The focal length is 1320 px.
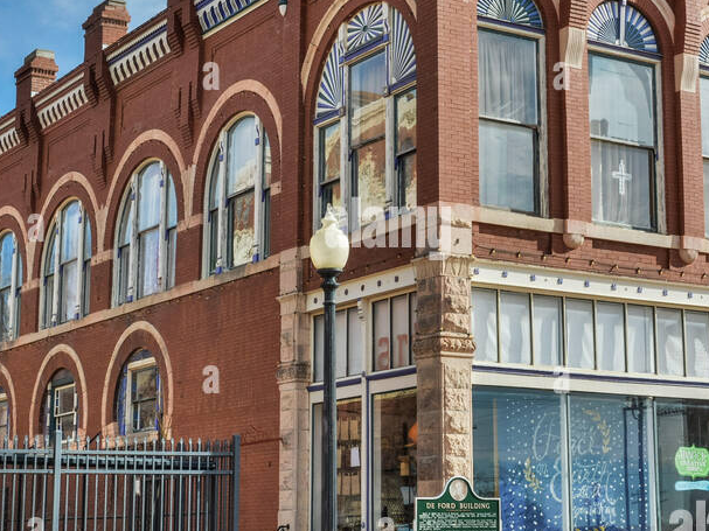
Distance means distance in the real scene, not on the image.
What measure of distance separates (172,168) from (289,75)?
4.81 m

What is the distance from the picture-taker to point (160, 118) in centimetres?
2550

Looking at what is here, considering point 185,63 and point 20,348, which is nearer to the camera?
point 185,63

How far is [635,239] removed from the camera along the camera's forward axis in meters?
18.7

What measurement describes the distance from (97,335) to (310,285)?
8.34m

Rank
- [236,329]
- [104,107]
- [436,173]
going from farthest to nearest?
1. [104,107]
2. [236,329]
3. [436,173]

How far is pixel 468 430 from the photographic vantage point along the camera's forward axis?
55.0 ft

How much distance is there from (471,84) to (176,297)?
8214mm

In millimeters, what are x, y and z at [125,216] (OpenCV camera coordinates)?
(-4592, -983, 26718)

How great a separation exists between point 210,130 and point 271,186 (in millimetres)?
2675

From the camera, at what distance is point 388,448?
59.4 ft

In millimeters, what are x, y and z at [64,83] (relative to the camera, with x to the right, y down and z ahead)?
(-6302, -3964, 29053)

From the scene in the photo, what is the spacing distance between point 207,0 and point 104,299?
6777mm

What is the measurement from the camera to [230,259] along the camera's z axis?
22877 millimetres

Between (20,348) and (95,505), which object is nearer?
(95,505)

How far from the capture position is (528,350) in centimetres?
1765

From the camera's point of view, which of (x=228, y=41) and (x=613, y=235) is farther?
(x=228, y=41)

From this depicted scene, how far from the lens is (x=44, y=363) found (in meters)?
28.6

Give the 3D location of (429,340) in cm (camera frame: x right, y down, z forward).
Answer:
(95, 95, 1686)

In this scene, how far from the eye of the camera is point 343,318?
64.0 feet

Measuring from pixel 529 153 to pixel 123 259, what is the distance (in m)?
10.9

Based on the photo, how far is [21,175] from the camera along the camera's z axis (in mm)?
31332

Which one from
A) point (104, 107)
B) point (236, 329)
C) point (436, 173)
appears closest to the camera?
point (436, 173)
